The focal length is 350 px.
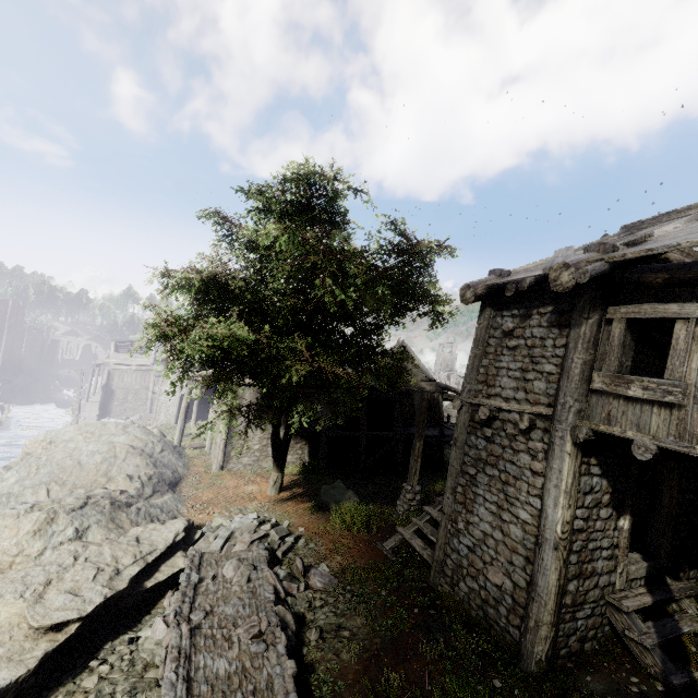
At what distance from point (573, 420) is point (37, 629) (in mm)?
10531

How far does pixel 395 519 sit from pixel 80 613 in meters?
9.17

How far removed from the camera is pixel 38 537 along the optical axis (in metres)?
9.03

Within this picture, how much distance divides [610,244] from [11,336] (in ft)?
266

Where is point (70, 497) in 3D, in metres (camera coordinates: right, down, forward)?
(-8.62, 4.61, 10.80)

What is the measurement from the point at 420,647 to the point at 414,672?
480mm

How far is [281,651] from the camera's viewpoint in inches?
249

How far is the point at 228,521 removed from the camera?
12211 mm

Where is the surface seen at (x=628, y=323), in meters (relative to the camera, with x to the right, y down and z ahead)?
(4.92, -0.45, 6.14)

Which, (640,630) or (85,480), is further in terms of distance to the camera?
(85,480)

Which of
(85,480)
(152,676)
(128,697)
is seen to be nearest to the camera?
(128,697)

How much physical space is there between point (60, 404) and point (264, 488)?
48957mm

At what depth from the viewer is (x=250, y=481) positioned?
17453 millimetres

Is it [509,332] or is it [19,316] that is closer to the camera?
[509,332]

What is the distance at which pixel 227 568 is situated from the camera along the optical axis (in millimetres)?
8820

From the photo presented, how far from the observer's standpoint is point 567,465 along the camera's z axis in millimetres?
6355

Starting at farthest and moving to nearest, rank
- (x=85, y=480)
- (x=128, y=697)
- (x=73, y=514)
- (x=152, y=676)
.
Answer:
(x=85, y=480), (x=73, y=514), (x=152, y=676), (x=128, y=697)

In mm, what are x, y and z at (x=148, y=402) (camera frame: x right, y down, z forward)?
(-24765, 6681, 43188)

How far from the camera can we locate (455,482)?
28.7 ft

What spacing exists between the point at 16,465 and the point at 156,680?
15.7 meters

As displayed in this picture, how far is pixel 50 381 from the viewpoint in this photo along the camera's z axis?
219ft

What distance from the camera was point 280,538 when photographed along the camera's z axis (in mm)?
11266

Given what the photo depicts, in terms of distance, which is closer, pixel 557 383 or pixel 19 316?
pixel 557 383
